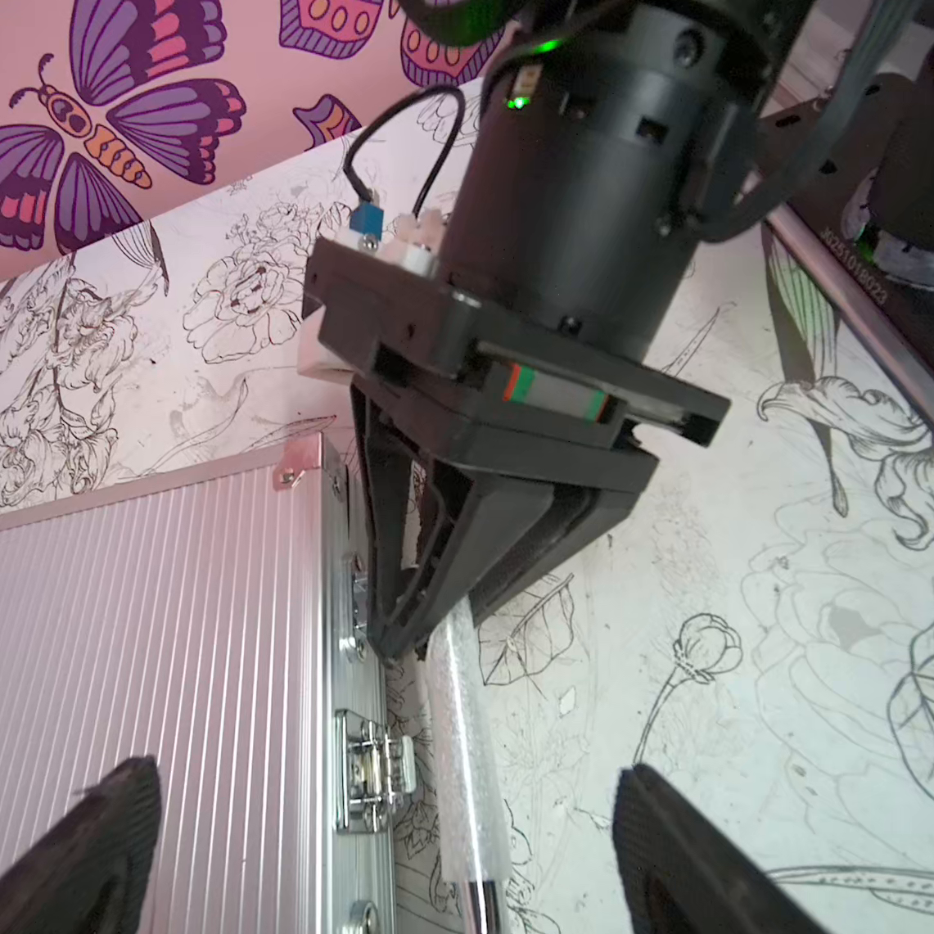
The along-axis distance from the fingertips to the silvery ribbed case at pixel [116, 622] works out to 8.4 centimeters.
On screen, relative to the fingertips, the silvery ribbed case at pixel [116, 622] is higher.
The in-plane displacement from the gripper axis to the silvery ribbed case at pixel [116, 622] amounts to 9.2 centimeters to the left and 3.7 centimeters down.
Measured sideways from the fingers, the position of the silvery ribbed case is 9.2 centimeters to the left.
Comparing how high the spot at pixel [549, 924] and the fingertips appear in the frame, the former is lower.
